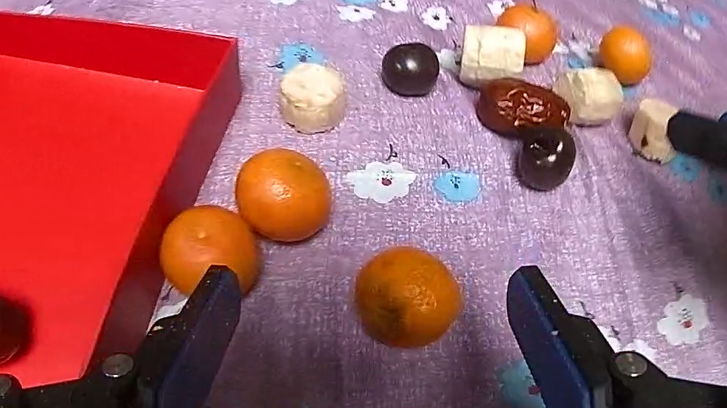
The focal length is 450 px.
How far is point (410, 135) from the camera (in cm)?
20.6
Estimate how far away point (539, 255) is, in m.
0.170
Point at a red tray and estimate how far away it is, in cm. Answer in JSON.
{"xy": [26, 156], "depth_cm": 16.7}
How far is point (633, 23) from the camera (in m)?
0.310
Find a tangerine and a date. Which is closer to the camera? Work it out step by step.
Tangerine: pixel (284, 192), depth: about 14.7 cm
Date: pixel (509, 106), depth: about 19.6 cm
Compare the depths: 14.7 < 19.6
Closer: tangerine
